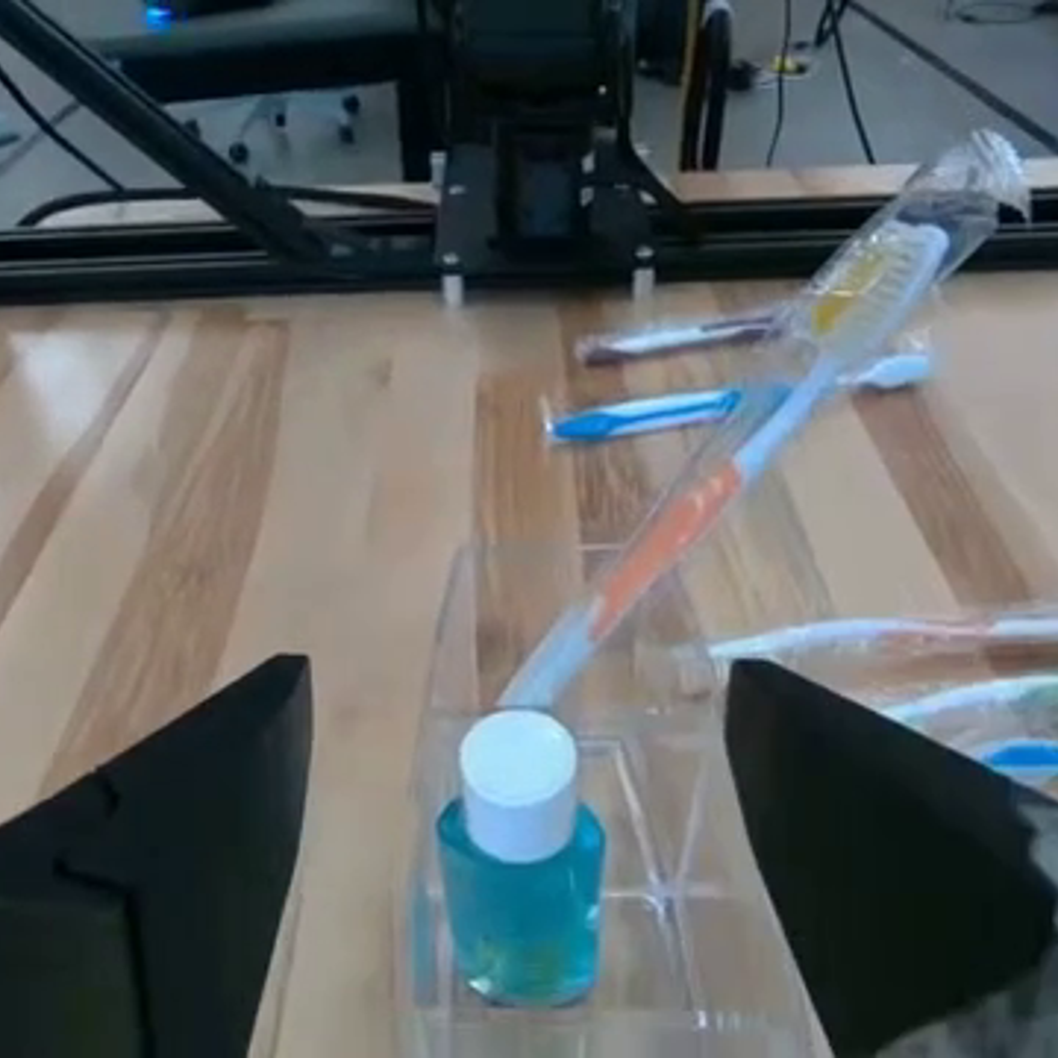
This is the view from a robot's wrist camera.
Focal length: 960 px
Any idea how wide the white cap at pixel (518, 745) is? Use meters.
0.020 meters
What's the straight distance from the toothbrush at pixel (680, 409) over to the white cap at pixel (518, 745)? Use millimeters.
284 millimeters
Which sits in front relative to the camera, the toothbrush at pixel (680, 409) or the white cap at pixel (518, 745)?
the white cap
